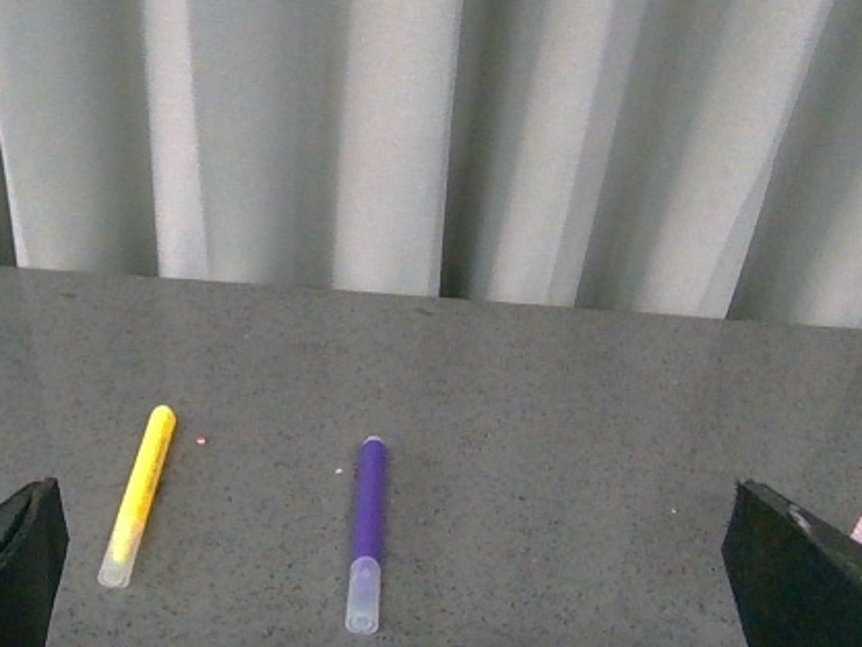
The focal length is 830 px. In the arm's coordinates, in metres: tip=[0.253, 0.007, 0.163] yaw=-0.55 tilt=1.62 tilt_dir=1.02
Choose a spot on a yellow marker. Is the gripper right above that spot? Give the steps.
Yellow marker: at (139, 495)
Where the gripper would land: below the picture
Offset right in the picture ≈ -0.093 m
Offset up in the picture ≈ 0.277 m
Picture right, in the arm's axes = (cos(yaw), sin(yaw)) = (cos(-0.55), sin(-0.55)) = (0.853, -0.523)
Picture up, in the arm's axes = (-sin(yaw), cos(yaw)) = (0.523, 0.853)
Move = offset right · picture right + offset up · picture up = -0.093 · (0.853, -0.523) + 0.277 · (0.523, 0.853) = (0.066, 0.285) m
Target = tip + move = (0.253, 0.007) + (0.066, 0.285) = (0.319, 0.292) m
Distance to move = √(0.066² + 0.285²) = 0.293 m
Lined up (within 0.02 m)? 0.293 ≥ 0.02, so no
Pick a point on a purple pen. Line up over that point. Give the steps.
Purple pen: at (366, 534)
Where the gripper would land: below the picture
Offset right in the picture ≈ 0.029 m
Offset up in the picture ≈ 0.257 m
Picture right, in the arm's axes = (cos(yaw), sin(yaw)) = (cos(-0.55), sin(-0.55)) = (0.853, -0.523)
Picture up, in the arm's axes = (-sin(yaw), cos(yaw)) = (0.523, 0.853)
Move = offset right · picture right + offset up · picture up = 0.029 · (0.853, -0.523) + 0.257 · (0.523, 0.853) = (0.159, 0.204) m
Target = tip + move = (0.253, 0.007) + (0.159, 0.204) = (0.412, 0.211) m
Distance to move = √(0.159² + 0.204²) = 0.259 m
Lined up before moving (within 0.02 m)? 0.259 ≥ 0.02, so no
